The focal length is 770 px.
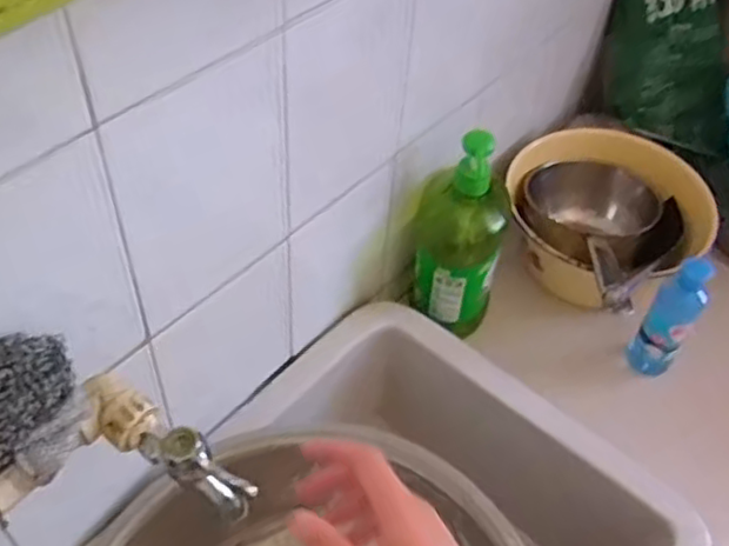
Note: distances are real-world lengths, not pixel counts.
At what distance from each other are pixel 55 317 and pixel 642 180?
2.319 feet

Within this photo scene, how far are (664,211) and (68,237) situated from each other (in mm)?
710

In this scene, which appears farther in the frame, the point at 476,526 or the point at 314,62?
the point at 476,526

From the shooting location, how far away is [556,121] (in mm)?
1019

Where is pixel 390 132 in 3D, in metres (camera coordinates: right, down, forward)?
(0.024, -0.126, 0.691)

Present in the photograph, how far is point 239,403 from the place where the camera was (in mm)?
741

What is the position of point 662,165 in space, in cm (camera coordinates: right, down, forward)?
(35.3, -12.7, 90.9)

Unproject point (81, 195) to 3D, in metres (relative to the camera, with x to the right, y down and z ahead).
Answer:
(-0.166, -0.045, 0.452)

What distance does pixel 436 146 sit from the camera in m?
0.81

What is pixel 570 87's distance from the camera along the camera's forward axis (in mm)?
1011

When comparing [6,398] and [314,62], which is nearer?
[6,398]

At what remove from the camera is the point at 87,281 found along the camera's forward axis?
48.4 centimetres

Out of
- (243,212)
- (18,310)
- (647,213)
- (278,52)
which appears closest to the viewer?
(18,310)

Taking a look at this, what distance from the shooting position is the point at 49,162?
1.410 feet

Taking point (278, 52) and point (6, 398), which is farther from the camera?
point (278, 52)

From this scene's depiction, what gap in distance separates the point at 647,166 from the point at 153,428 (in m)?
0.68

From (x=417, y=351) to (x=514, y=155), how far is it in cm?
28.0

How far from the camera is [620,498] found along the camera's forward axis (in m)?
0.72

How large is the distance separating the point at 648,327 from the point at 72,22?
0.65 metres

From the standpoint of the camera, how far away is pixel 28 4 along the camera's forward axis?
0.819 feet

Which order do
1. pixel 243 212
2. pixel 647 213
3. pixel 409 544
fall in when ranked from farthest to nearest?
pixel 647 213
pixel 243 212
pixel 409 544

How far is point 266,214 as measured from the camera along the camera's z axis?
613mm

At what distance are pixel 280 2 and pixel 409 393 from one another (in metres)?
0.48
